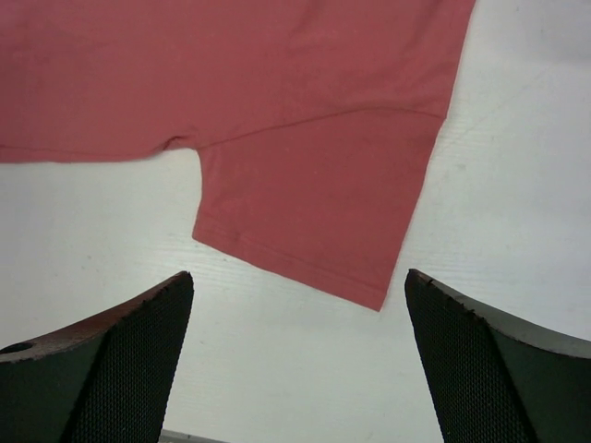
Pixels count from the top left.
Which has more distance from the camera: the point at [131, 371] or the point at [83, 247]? The point at [83, 247].
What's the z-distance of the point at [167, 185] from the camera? 0.357 metres.
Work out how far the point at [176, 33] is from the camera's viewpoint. 0.333 metres.
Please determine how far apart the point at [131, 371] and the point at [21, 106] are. 0.414 metres.
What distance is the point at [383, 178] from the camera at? 0.313 metres.
